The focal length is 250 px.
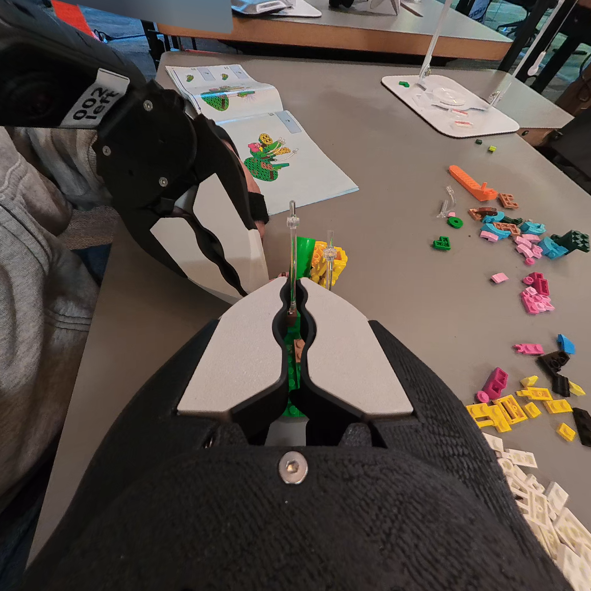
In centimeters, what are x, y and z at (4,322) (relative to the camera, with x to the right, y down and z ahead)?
(-19.4, 1.8, 16.6)

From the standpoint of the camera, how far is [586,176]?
404 millimetres

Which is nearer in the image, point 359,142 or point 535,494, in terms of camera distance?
point 535,494

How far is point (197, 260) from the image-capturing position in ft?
0.555

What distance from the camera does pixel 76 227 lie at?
1.135 meters

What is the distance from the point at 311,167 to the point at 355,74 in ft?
1.132

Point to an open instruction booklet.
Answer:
(281, 153)

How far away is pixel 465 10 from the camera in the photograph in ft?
6.555

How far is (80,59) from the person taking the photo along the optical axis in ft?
0.343

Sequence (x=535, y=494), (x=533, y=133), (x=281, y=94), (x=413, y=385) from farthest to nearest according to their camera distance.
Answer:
(x=533, y=133), (x=281, y=94), (x=535, y=494), (x=413, y=385)

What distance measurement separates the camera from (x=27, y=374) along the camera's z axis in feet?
0.591

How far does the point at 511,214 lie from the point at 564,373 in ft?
0.637

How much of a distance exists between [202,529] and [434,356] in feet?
0.638

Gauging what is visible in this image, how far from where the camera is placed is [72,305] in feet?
0.816

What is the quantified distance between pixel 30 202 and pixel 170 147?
18.1 cm

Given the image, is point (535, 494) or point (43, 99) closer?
point (43, 99)

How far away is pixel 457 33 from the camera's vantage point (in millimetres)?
544

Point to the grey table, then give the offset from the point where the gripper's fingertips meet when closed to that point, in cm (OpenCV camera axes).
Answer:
(400, 224), offset (11.4, -6.9, 12.5)

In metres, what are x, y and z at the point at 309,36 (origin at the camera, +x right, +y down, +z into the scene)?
(0.027, -0.503, 0.481)

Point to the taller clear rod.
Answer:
(292, 243)
